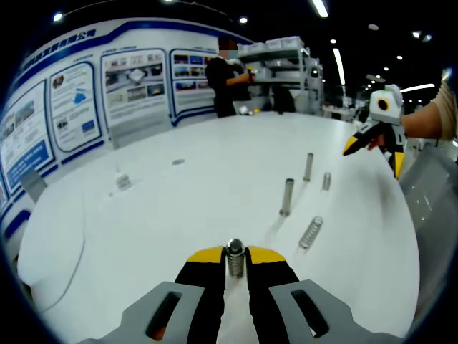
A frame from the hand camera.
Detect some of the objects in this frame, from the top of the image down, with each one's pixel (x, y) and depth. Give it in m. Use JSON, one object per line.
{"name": "white storage box", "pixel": [260, 46], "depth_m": 1.913}
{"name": "white storage box", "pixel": [243, 49], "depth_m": 2.148}
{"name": "metal shelving rack", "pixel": [300, 54], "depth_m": 1.508}
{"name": "white storage box", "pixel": [263, 72], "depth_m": 2.226}
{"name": "white storage box", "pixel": [287, 74], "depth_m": 3.199}
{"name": "metal pin", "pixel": [307, 175], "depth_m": 0.280}
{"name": "metal pin", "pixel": [327, 178], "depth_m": 0.269}
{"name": "metal pin", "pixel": [285, 211], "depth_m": 0.205}
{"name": "metal pin", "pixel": [235, 249], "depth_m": 0.107}

